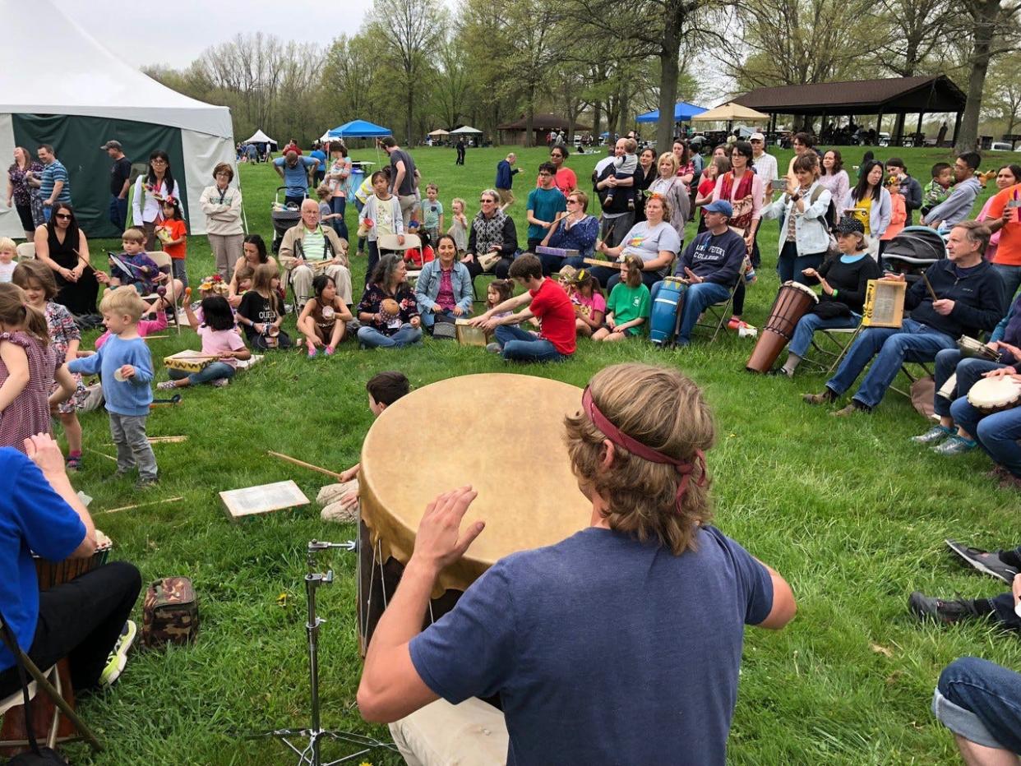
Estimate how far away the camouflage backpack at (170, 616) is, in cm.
326.0
